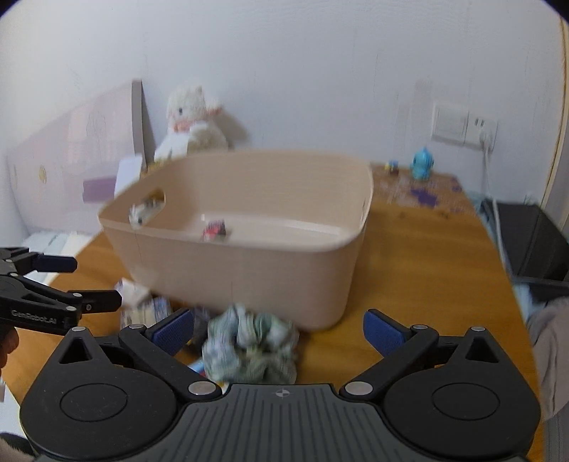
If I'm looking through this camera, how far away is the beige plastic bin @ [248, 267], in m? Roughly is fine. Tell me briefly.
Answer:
Roughly 0.21 m from the viewpoint.
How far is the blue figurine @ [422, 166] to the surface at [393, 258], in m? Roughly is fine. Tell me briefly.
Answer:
I'd say 0.31 m.
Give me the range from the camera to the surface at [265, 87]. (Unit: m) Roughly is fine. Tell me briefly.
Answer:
That's 0.56 m.
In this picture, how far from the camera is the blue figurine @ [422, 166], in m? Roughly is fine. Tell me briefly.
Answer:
About 0.51 m.
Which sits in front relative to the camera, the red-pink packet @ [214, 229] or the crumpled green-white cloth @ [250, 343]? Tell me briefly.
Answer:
Should be the crumpled green-white cloth.
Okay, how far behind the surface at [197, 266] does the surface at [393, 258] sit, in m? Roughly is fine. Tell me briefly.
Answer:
Depth difference is 0.11 m.
